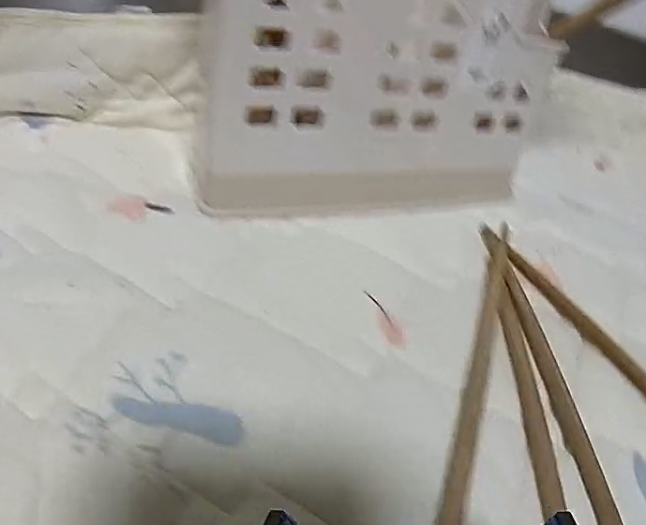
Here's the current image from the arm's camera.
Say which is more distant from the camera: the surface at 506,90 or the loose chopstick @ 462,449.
The surface at 506,90.
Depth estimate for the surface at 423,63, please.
268 mm.
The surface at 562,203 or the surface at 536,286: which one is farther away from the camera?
The surface at 562,203.
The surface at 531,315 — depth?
246 mm.
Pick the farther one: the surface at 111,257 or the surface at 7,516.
The surface at 111,257.
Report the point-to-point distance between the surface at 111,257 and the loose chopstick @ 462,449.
171 mm.
